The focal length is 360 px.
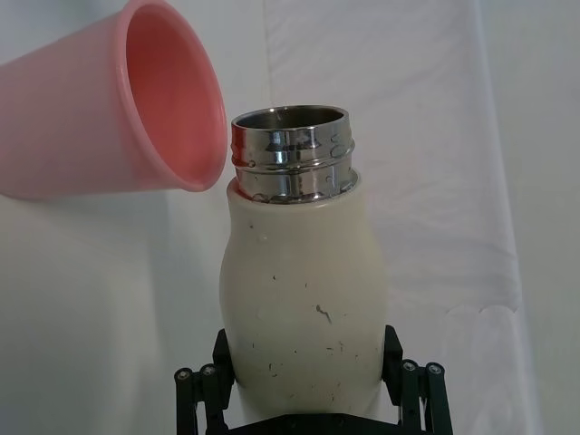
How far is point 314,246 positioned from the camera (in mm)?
114

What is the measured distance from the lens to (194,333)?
0.260m

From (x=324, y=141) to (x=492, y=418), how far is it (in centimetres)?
46.9

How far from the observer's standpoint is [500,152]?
1.442ft

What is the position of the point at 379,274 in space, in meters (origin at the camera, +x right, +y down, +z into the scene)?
(0.031, 0.019, 0.130)

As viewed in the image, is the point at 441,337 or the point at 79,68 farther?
the point at 441,337

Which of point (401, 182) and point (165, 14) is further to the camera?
point (401, 182)

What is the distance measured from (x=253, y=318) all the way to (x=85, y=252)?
104 mm

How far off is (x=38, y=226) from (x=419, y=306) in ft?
1.375

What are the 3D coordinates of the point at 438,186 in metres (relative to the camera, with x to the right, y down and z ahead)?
(0.186, -0.047, 0.455)

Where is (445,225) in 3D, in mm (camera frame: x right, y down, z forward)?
(193, 2, 451)

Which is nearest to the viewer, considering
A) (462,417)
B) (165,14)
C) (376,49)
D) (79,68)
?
(79,68)

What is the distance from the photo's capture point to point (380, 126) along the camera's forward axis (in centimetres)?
47.7

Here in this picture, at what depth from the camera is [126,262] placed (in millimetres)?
202

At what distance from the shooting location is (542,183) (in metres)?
0.483

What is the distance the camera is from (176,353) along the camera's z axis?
23.7 cm

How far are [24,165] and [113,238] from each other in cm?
7.9

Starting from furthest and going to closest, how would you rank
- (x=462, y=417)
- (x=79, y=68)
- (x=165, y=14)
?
(x=462, y=417) → (x=165, y=14) → (x=79, y=68)

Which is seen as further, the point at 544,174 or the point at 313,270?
the point at 544,174

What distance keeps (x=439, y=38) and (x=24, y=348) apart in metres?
0.521

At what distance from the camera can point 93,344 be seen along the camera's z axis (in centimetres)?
17.3

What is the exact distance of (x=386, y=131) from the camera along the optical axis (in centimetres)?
47.5

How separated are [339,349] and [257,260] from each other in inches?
1.72
